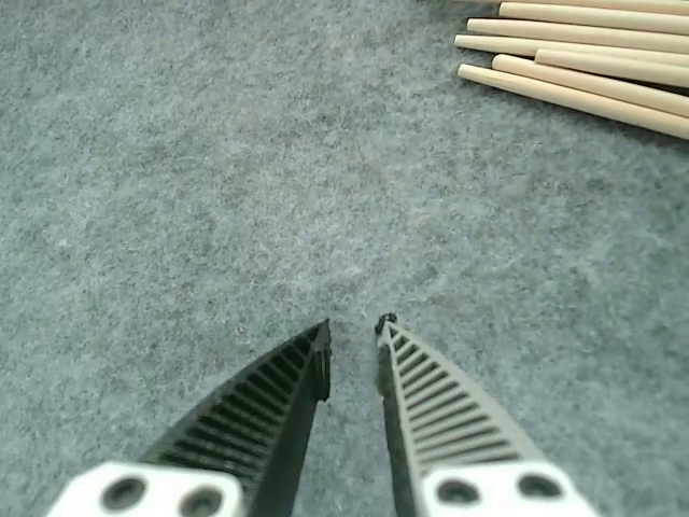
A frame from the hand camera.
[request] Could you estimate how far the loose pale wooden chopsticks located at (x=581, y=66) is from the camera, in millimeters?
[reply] around 161 mm
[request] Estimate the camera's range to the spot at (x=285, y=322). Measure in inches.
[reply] around 6.8 in
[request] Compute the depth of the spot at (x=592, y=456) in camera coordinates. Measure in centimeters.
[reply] around 13.1 cm
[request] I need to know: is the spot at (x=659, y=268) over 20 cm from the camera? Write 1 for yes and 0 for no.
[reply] 0
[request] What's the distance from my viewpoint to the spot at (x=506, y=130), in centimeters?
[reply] around 16.7 cm
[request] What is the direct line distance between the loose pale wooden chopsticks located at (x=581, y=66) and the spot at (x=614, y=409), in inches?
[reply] around 4.3 in
